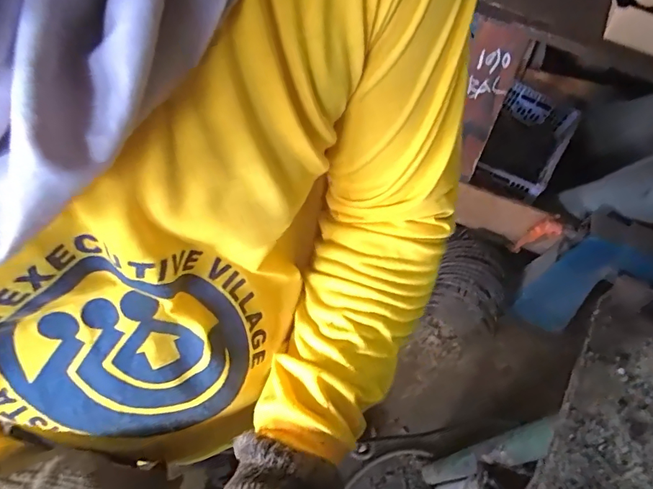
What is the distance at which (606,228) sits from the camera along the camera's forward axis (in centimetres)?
111.3

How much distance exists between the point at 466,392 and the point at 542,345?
25.3cm

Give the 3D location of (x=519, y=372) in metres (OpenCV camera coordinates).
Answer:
(0.550, 0.365, 1.241)

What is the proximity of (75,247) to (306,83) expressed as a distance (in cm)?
13.8

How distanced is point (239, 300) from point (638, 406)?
371mm

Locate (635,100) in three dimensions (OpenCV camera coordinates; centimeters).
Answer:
(102.1, -47.7, 143.2)

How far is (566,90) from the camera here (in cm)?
162.1

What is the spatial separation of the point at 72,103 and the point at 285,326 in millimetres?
216

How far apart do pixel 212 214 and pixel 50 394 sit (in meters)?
0.167

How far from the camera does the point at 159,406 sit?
287mm

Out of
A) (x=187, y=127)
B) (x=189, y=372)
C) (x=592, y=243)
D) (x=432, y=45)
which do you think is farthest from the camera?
(x=592, y=243)

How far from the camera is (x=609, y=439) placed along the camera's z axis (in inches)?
14.71

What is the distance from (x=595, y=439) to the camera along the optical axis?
14.71 inches

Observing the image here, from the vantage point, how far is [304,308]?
1.058ft

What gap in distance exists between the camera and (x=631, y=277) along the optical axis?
110.5 centimetres

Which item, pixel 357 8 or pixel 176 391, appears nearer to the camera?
pixel 357 8

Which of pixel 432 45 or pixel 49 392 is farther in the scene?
pixel 49 392

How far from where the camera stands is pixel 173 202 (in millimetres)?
193

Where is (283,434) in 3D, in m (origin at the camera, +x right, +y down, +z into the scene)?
(-0.026, 0.113, 0.262)

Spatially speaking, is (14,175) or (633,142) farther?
(633,142)

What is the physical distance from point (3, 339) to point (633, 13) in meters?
1.107

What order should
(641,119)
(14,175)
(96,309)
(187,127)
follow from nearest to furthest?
(14,175), (187,127), (96,309), (641,119)

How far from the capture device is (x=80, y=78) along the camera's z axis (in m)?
0.135
